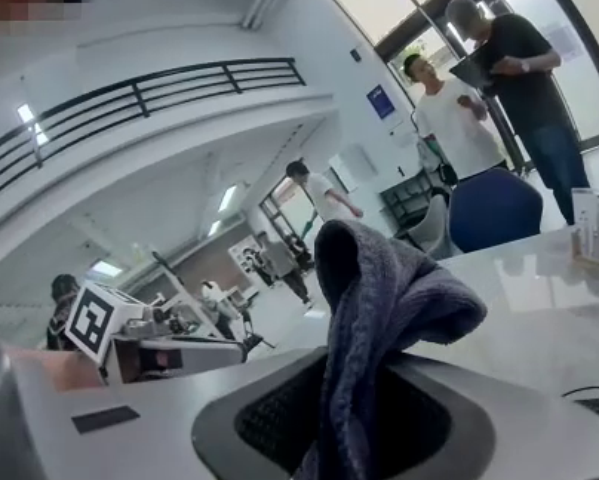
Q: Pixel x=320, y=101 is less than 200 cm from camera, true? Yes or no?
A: No.
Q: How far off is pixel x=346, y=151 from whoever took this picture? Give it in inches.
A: 133.7 in.
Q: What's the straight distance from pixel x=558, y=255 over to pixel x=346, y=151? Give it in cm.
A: 345.4 cm.
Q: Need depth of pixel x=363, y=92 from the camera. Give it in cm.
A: 291.4 cm.
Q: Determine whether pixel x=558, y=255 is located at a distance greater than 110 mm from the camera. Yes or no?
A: Yes.
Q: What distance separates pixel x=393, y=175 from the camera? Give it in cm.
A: 327.1 cm.
